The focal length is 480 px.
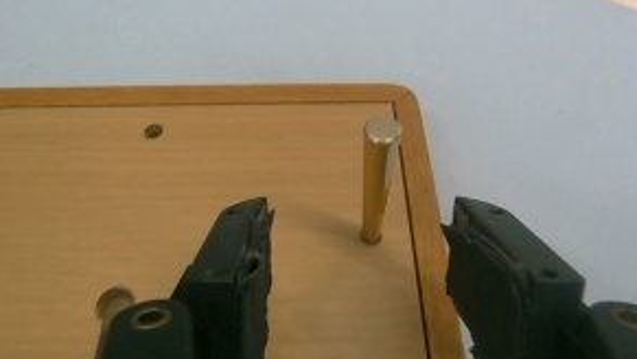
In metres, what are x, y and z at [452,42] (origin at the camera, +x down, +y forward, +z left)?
(-0.060, 0.212, -0.058)

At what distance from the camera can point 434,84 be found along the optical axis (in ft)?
0.645

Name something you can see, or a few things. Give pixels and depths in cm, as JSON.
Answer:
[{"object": "thin brass peg", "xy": [379, 178], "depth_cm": 10.9}]

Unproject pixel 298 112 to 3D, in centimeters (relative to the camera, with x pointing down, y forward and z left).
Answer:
(-2.2, 15.9, 0.6)

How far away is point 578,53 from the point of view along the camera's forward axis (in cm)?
20.8

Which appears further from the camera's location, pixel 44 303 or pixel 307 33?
pixel 307 33

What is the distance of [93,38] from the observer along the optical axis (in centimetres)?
21.3

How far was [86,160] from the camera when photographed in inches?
5.78

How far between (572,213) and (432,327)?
7.6 cm

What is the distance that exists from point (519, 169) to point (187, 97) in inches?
4.71

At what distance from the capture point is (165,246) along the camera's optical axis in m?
0.129

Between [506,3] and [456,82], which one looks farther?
[506,3]

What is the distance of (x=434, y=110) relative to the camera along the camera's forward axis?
0.188m

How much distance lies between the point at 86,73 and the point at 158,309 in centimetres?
16.5

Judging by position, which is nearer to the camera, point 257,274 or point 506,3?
point 257,274

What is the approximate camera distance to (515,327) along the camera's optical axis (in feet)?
0.232

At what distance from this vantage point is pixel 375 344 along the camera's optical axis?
0.114m

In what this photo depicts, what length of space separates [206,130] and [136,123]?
0.076 feet
